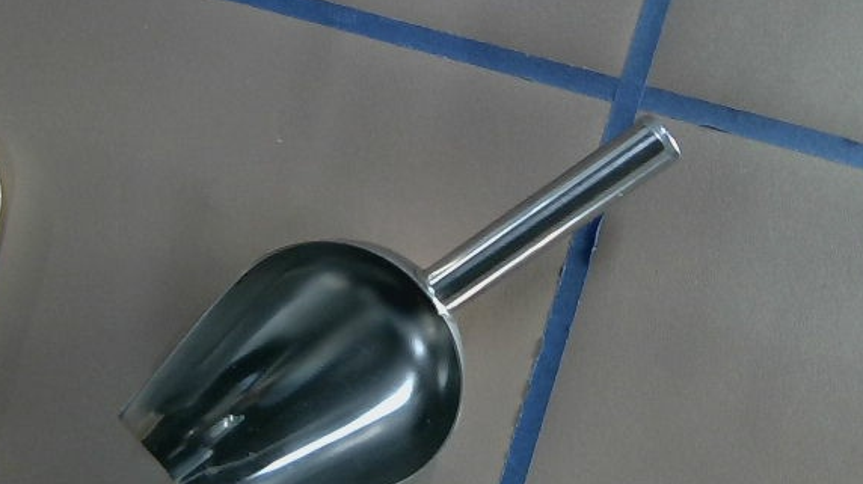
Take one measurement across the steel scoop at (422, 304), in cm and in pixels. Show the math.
Real span ~ 23.5 cm
Opposite edges: (176, 482), (664, 130)
Span in the image = sqrt((664 - 176)**2 + (482 - 130)**2) = 602 px
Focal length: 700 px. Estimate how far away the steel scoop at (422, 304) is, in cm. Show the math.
Distance from the camera = focal length * real span / span in the image = 700 * 23.5 / 602 = 27.3 cm
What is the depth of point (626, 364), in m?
0.286
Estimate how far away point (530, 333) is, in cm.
28.9
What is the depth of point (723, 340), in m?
0.283
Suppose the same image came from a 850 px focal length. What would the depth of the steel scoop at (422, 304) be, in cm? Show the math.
Distance from the camera = focal length * real span / span in the image = 850 * 23.5 / 602 = 33.2 cm
